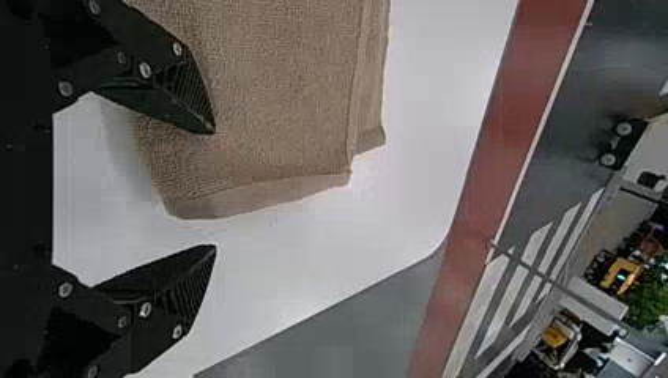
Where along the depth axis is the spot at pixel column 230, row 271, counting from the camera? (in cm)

27.1 cm

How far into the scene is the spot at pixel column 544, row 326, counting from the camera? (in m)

7.158 m

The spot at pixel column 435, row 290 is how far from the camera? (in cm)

276.0 cm

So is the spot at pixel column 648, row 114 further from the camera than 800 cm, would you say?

no

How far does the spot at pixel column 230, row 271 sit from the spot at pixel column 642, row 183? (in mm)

4967 mm

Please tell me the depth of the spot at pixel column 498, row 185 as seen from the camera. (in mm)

2613 mm

